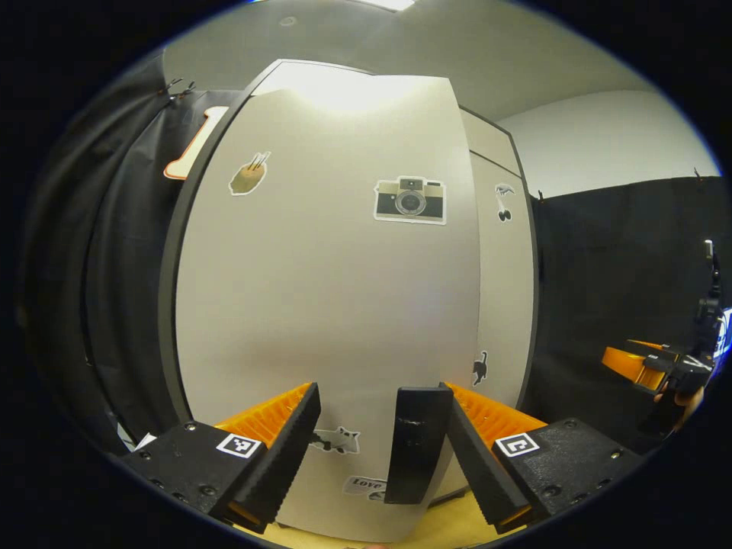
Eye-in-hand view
[request] Say whether the spot at (198, 148) is located less than 75 centimetres from the camera that shot this. Yes or no?
[reply] yes
[request] Depth of the spot at (479, 140) from the viewer?
[reply] 35.1 centimetres
[request] How far is the spot at (258, 229) from where the picture was taken?
[reply] 16.5 centimetres
[request] What's the camera depth reading for the spot at (541, 182)?
[reply] 133.6 centimetres
[request] Give the depth of the spot at (395, 255) relative to the camera.
[reply] 16.3 centimetres
[request] How much distance separates the camera from the spot at (350, 267)?
[reply] 16.1 centimetres
